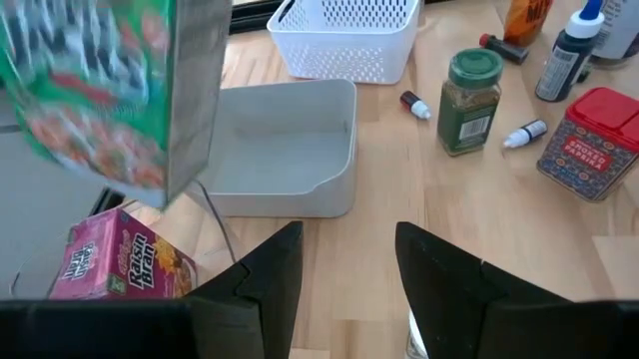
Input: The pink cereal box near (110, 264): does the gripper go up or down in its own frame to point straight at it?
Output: down
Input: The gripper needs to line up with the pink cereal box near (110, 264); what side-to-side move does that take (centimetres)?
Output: 15.9 centimetres to the left
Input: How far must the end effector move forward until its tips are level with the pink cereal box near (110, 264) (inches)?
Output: 3.7 inches
